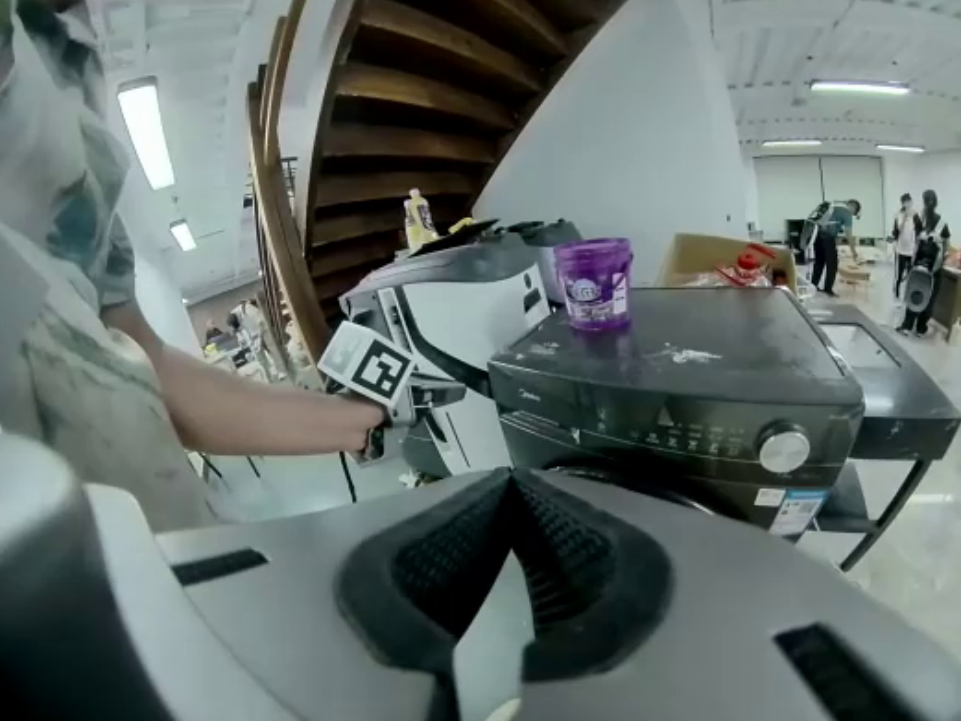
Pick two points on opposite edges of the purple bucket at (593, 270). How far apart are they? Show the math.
Physical size ~ 13.4 cm
Edges: (563, 289), (627, 281)
Size in the image = sqrt((627 - 563)**2 + (289 - 281)**2) = 64 px
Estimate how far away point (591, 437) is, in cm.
43.8
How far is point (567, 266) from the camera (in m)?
0.557
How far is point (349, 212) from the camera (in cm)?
147.0
